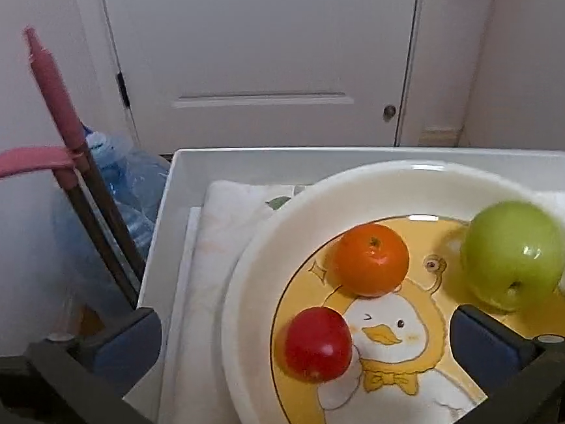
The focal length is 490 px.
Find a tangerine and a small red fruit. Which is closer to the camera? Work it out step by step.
Tangerine: pixel (370, 259), depth ≈ 22.5 cm
Small red fruit: pixel (317, 344), depth ≈ 19.8 cm
Comparison: 19.8 < 22.5
Answer: small red fruit
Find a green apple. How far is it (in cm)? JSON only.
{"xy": [515, 256], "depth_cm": 20.6}
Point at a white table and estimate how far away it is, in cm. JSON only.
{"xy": [377, 157], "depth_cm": 27.0}
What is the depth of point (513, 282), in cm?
21.0
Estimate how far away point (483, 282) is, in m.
0.215
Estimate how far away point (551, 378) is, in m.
0.078
